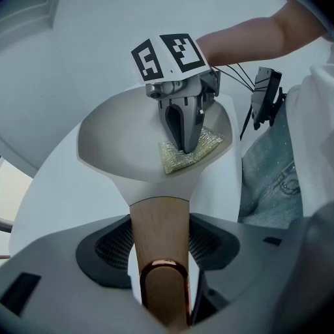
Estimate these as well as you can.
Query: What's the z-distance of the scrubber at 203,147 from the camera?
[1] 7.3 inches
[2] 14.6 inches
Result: 1
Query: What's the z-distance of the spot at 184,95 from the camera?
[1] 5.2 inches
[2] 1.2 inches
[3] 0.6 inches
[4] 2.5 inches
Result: 1
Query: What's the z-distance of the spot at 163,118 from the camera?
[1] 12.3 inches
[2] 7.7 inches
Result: 2
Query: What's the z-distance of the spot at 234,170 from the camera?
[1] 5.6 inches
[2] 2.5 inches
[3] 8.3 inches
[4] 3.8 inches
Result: 3
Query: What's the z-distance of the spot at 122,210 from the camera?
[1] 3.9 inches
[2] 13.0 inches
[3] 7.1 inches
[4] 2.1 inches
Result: 3
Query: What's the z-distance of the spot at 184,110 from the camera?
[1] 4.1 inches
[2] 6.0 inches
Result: 2
